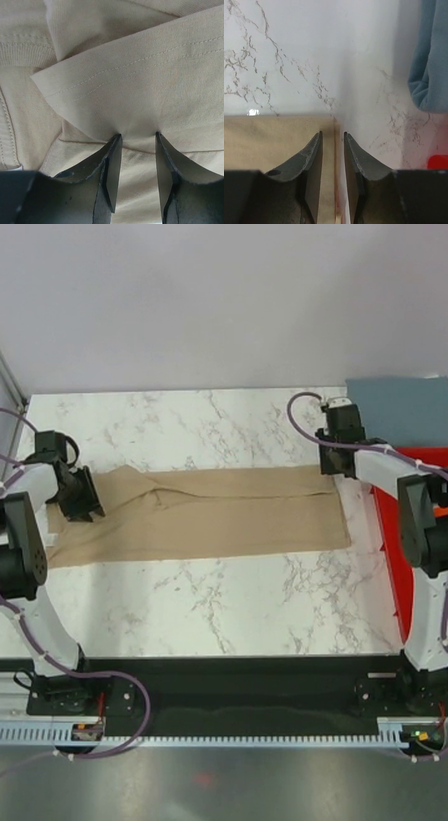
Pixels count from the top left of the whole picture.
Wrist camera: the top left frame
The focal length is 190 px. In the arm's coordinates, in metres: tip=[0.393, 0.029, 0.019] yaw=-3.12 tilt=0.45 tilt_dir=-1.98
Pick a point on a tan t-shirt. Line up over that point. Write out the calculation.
Tan t-shirt: pixel (175, 90)
Spot straight below the gripper: (136, 135)
Gap right in the image ~ 0.027 m
Gap up in the image ~ 0.039 m
Image right, in the arm's axes = (cos(yaw), sin(yaw)) = (cos(-3.12), sin(-3.12)) = (-1.000, -0.022)
Image up, in the arm's axes = (-sin(yaw), cos(yaw)) = (0.022, -1.000)
Move = gap right * image right + gap up * image up = 0.027 * (-1.000, -0.022) + 0.039 * (0.022, -1.000) = (-0.026, -0.040) m
New position = tip + move = (0.393, 0.029) + (-0.026, -0.040) = (0.367, -0.011) m
Distance to move = sqrt((-0.026)**2 + (-0.040)**2) = 0.048 m
Lined up already (within 0.02 m)? 0.048 >= 0.02, so no
